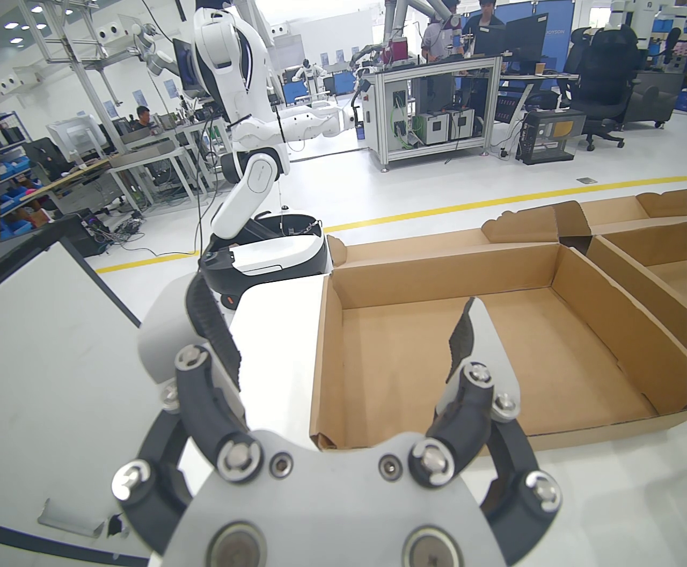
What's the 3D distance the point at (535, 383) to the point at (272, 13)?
That's roughly 602.7 centimeters.
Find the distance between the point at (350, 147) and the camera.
361.9 centimeters, roughly.
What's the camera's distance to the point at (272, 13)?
It's 392.1 centimeters away.
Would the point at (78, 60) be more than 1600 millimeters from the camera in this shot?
Yep
